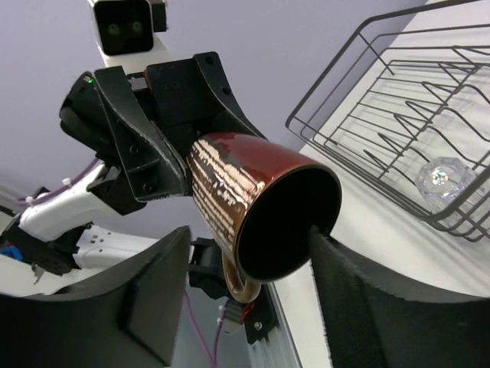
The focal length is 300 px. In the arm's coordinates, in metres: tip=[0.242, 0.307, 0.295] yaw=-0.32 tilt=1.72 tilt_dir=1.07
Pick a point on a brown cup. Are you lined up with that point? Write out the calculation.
Brown cup: pixel (261, 195)
Going straight down, the gripper lands at: (248, 224)
Gap right in the picture ≈ 0.023 m
Gap up in the picture ≈ -0.008 m, after correcting for the viewing angle (in raw pixels, the point is above the landing spot)
Picture right, in the arm's axes = (cos(yaw), sin(yaw)) = (cos(-0.32), sin(-0.32)) = (0.949, -0.315)
Picture up, in the arm's axes = (-sin(yaw), cos(yaw)) = (0.315, 0.949)
Move = gap right × picture right + gap up × picture up = 0.023 × (0.949, -0.315) + (-0.008) × (0.315, 0.949) = (0.019, -0.015) m
Target = tip + move = (0.242, 0.307) + (0.019, -0.015) = (0.261, 0.292) m
Distance to move = √(0.019² + (-0.015)²) = 0.024 m
Lined up (within 0.02 m)? 0.024 ≥ 0.02, so no
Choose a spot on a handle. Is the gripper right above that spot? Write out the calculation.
Handle: pixel (246, 293)
Going straight down, the gripper lands at: (248, 224)
Gap right in the picture ≈ -0.035 m
Gap up in the picture ≈ -0.008 m
Picture right, in the arm's axes = (cos(yaw), sin(yaw)) = (cos(-0.32), sin(-0.32)) = (0.949, -0.315)
Picture up, in the arm's axes = (-sin(yaw), cos(yaw)) = (0.315, 0.949)
Move = gap right × picture right + gap up × picture up = -0.035 × (0.949, -0.315) + (-0.008) × (0.315, 0.949) = (-0.036, 0.003) m
Target = tip + move = (0.242, 0.307) + (-0.036, 0.003) = (0.206, 0.310) m
Distance to move = √((-0.036)² + 0.003²) = 0.036 m
Lined up (within 0.02 m)? 0.036 ≥ 0.02, so no
